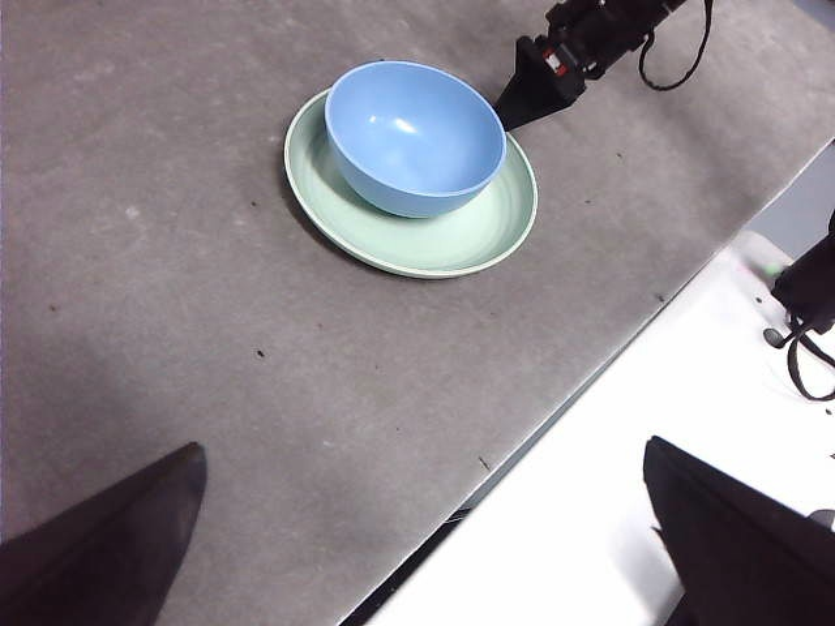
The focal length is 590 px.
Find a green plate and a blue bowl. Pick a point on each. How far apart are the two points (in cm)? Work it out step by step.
Green plate: pixel (467, 240), depth ≈ 46.4 cm
Blue bowl: pixel (419, 144), depth ≈ 49.9 cm
Difference in the image plane ≈ 9.4 cm
Depth difference = 49.9 - 46.4 = 3.5 cm
Total distance = √(difference in the image plane² + depth difference²) = √(9.4² + 3.5²) = 10.0 cm
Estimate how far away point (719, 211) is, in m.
0.568
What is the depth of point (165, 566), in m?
0.106
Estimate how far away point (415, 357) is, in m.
0.403
